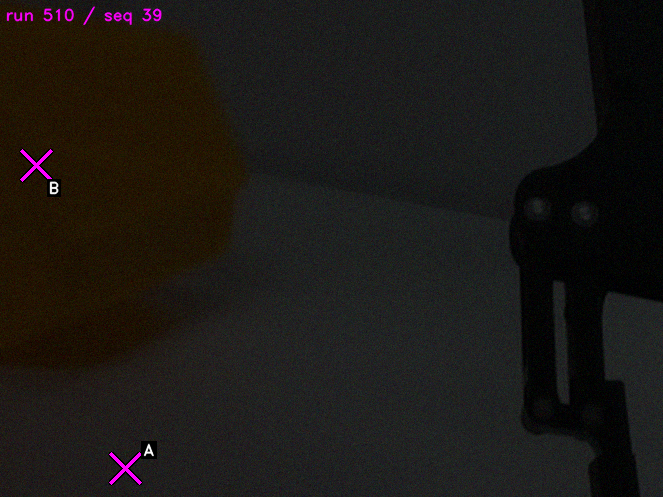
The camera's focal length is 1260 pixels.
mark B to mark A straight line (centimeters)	11
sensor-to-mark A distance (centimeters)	42
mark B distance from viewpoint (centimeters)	45
